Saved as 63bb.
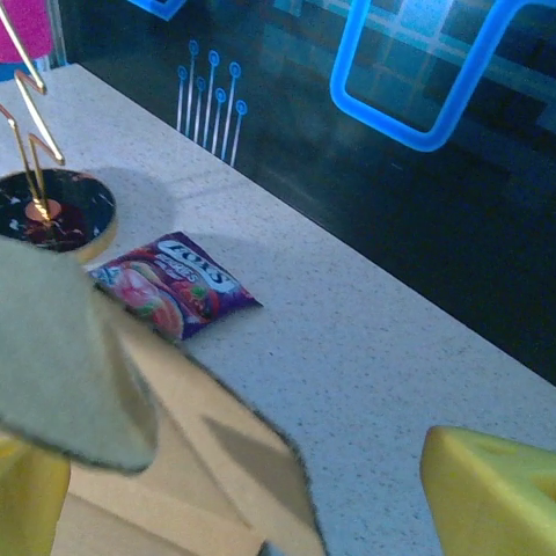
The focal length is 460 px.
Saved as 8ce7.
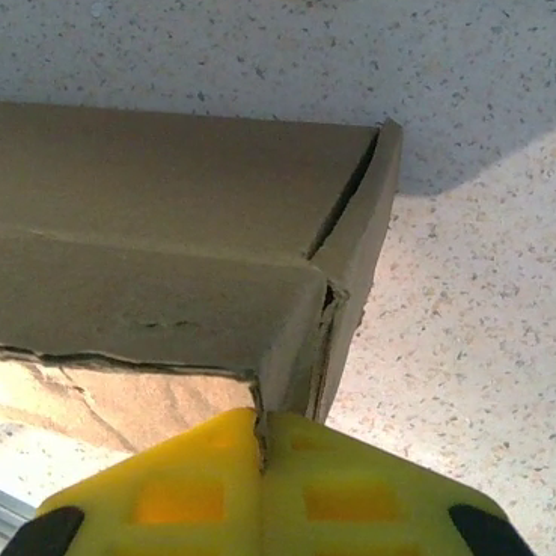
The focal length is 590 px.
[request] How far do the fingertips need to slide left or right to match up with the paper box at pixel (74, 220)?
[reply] Roughly 4.5 cm left.
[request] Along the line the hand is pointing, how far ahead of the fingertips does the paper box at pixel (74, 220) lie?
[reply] Estimated 6.0 cm.
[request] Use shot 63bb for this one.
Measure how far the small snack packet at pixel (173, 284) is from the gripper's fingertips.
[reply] 32.1 cm, roughly.
